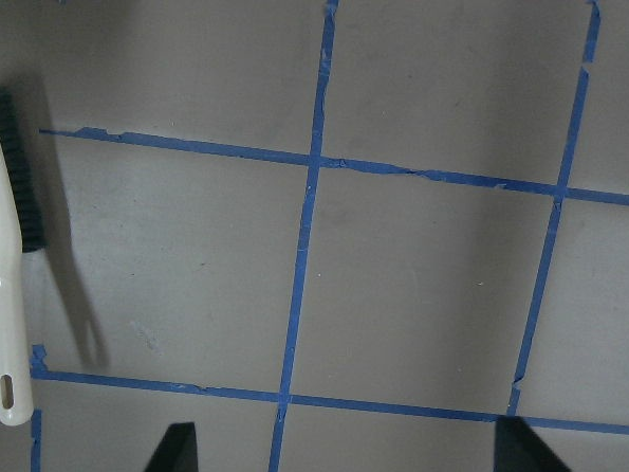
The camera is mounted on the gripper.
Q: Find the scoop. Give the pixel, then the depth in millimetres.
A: I don't see any scoop in this image.
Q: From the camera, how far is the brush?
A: It's roughly 411 mm from the lens.
